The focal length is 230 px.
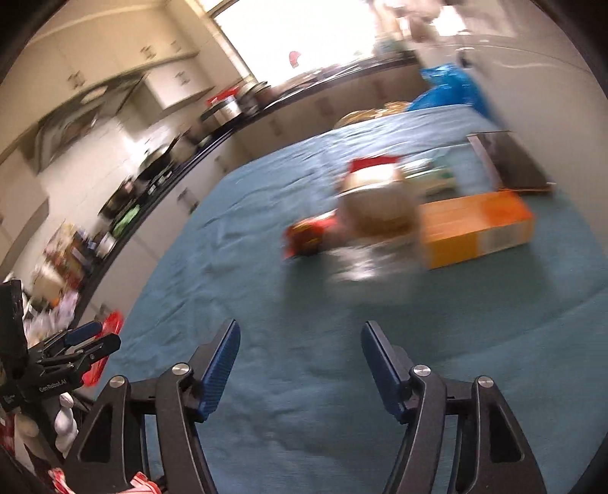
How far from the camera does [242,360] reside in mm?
194

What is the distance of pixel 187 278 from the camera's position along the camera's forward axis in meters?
0.34

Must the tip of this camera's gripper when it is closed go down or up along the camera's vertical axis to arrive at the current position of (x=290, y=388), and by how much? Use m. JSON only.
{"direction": "down", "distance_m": 0.058}

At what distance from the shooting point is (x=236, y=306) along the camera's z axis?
24.7 cm

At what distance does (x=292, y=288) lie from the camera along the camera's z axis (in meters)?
0.23

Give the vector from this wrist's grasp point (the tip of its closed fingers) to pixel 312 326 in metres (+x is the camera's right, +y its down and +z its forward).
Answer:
(0.010, 0.016, 0.057)

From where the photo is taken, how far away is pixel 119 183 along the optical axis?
1233 mm

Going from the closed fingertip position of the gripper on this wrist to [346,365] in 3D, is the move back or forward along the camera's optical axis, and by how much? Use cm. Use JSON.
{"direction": "forward", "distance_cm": 2.2}

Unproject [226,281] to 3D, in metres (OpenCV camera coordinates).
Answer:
(-0.093, 0.024, 0.287)

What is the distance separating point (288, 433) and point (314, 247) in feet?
0.56

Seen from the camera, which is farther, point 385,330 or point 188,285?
point 188,285

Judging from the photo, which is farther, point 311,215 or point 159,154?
point 159,154

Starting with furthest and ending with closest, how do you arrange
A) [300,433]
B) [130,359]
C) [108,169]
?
[108,169] → [130,359] → [300,433]

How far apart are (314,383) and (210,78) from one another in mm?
2553

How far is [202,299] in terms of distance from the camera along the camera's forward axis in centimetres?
28.6

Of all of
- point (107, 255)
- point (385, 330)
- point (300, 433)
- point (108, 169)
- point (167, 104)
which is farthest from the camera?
point (167, 104)

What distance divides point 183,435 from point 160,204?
1275 millimetres

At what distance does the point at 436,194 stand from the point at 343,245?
11.9cm

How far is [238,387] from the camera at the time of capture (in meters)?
0.17

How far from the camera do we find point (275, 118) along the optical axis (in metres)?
1.43

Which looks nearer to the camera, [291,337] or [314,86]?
[291,337]

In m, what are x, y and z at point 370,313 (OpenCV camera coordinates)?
(0.055, 0.039, 0.170)

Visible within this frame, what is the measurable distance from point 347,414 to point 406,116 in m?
0.54

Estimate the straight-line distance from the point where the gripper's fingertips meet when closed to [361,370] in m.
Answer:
0.06

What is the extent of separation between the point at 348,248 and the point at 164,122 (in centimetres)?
220.0

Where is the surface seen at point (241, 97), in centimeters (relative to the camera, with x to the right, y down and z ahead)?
(-49.6, -143.1, 160.7)

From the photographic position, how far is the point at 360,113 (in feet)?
2.71
